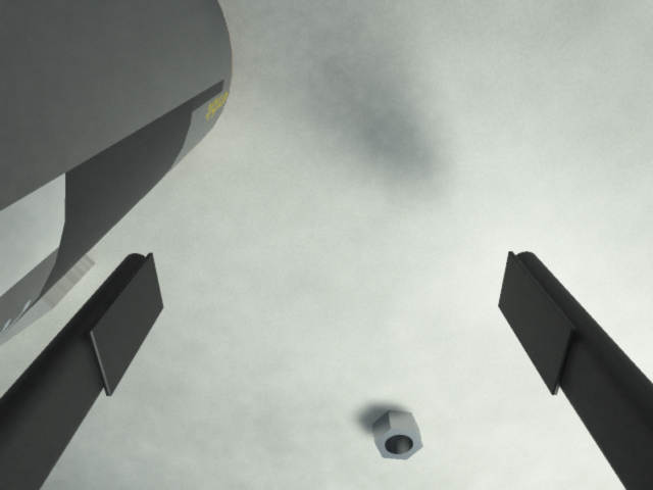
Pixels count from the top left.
What depth would a depth sensor at the camera report for the nut at x=397, y=443? Use centimeters.
20.4 cm
I'm wondering how far the spot at pixel x=565, y=240 is from the nut at x=397, y=443. Use centimeters.
11.6 cm
Compute the depth of the spot at pixel x=296, y=371 in camera coordinates. Use centimeters.
18.9 cm
How far away from the viewer does the spot at pixel x=565, y=240 sit? Use centimeters.
16.1 cm
Let me know the depth of the spot at pixel x=354, y=456. Use centimeters.
21.4 cm
